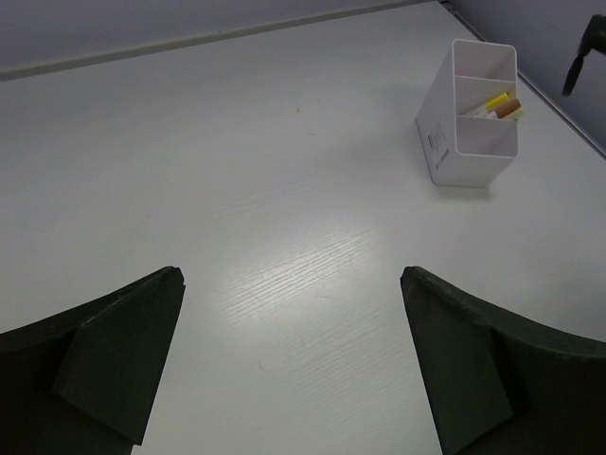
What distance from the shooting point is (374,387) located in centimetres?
38.8

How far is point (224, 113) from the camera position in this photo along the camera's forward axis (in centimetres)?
54.3

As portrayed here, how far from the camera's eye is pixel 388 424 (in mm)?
372

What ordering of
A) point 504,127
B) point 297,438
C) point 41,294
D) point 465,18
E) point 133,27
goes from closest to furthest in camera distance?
point 297,438 < point 41,294 < point 504,127 < point 133,27 < point 465,18

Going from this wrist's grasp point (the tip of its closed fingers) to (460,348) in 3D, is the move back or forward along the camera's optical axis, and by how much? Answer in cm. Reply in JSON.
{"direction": "back", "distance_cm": 5.3}

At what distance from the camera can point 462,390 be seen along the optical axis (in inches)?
3.77

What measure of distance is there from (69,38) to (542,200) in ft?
2.485

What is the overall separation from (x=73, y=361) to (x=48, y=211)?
1.404ft

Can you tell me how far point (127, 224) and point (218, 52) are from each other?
1.122ft

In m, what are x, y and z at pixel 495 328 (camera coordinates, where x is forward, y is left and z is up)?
(0.082, -0.042, -0.021)

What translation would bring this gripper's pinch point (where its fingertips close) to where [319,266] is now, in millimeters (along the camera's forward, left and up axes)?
(296, -23, -24)

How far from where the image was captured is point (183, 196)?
0.464 m

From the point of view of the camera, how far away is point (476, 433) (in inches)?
3.47

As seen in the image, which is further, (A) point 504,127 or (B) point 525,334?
(A) point 504,127

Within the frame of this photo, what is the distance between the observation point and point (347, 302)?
0.429 metres

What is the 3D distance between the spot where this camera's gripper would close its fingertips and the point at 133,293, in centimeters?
6.0

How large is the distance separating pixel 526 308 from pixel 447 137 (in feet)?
0.793

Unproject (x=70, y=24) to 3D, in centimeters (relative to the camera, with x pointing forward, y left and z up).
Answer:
(54.1, 34.7, 30.8)

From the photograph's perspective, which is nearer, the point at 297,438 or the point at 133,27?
the point at 297,438

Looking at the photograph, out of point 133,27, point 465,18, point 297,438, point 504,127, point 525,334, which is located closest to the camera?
point 525,334

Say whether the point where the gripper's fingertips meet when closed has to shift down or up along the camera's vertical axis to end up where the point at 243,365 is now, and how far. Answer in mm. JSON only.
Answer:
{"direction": "down", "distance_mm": 119}

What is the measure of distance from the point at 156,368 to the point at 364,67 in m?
0.639

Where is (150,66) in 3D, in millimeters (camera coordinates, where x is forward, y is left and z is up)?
(567, 240, 256)

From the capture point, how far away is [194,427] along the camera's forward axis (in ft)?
1.130

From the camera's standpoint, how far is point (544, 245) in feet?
1.693

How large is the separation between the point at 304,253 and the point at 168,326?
0.320 meters

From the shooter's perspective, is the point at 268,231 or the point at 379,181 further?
the point at 379,181
